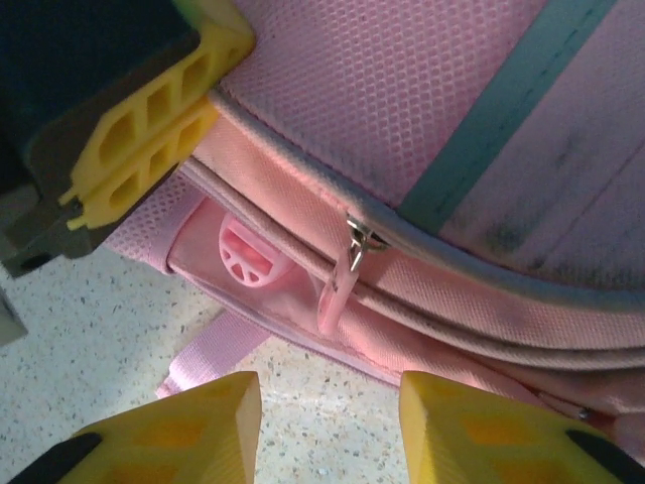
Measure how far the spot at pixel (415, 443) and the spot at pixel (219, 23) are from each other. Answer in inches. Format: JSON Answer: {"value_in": 4}
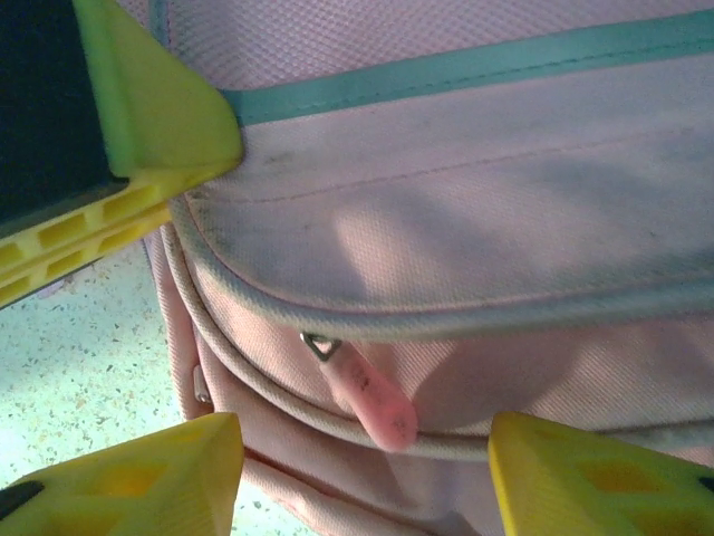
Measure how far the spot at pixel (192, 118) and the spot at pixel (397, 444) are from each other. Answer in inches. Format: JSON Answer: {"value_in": 3}
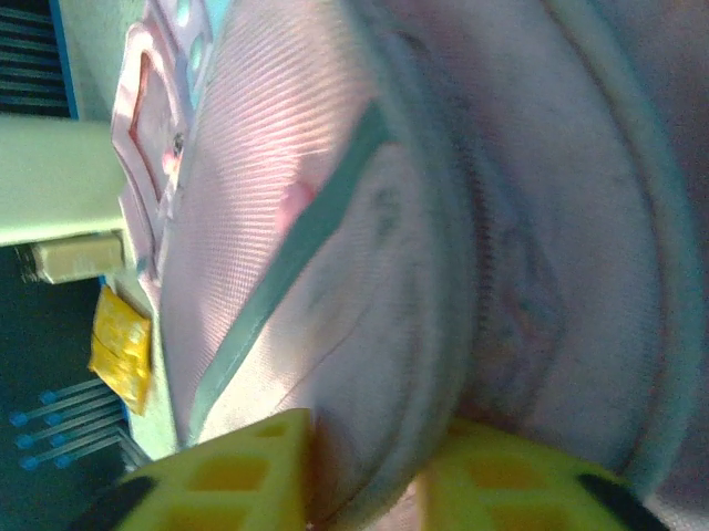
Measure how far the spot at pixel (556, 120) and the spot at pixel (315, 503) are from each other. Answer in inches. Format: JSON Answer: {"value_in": 3}
